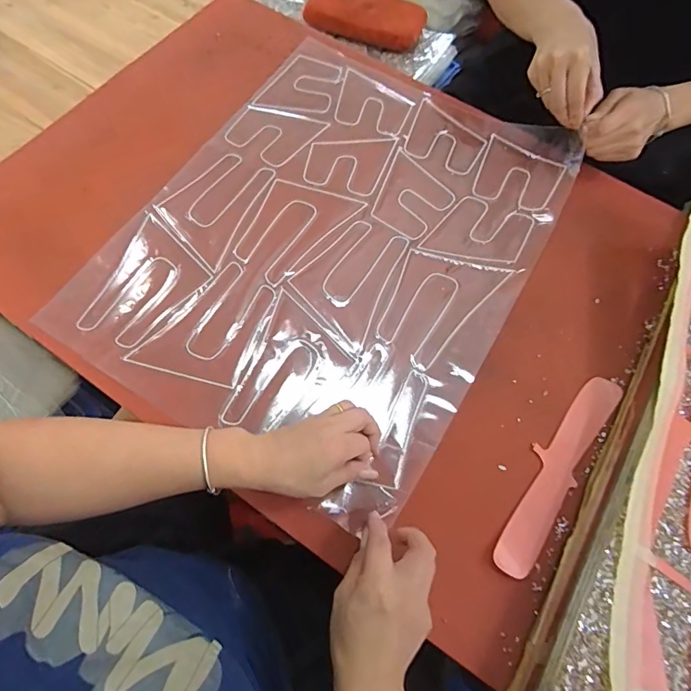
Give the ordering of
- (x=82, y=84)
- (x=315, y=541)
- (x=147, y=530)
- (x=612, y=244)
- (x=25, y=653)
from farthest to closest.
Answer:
(x=82, y=84), (x=612, y=244), (x=147, y=530), (x=315, y=541), (x=25, y=653)

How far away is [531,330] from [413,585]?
1.023 feet

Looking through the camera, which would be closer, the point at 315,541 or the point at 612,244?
the point at 315,541

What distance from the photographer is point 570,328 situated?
538 millimetres

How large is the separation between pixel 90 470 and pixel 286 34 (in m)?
0.668

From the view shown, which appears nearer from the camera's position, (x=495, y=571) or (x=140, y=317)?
(x=495, y=571)

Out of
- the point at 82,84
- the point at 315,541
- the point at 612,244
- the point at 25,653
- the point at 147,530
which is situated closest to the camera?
the point at 25,653

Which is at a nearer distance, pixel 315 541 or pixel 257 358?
pixel 315 541

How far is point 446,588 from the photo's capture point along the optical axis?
0.413 meters

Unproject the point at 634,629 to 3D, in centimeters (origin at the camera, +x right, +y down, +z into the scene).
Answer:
(25.4, 25.0, 40.8)

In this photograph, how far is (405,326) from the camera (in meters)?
0.521

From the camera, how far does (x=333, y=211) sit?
1.891ft

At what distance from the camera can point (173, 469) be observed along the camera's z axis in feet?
1.208

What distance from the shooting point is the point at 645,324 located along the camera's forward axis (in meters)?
0.544

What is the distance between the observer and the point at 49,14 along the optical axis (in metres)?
0.710

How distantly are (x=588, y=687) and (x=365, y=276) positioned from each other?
0.435m

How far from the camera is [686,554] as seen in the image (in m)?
0.438

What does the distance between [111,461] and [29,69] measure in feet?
2.091

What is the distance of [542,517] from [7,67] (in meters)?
0.906

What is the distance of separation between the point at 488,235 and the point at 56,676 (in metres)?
0.562

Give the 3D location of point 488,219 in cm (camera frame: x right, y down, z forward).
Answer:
(17.6, -15.5, 58.0)

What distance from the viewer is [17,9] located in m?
0.709

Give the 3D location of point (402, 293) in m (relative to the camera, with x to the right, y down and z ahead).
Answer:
(0.066, -0.060, 0.537)
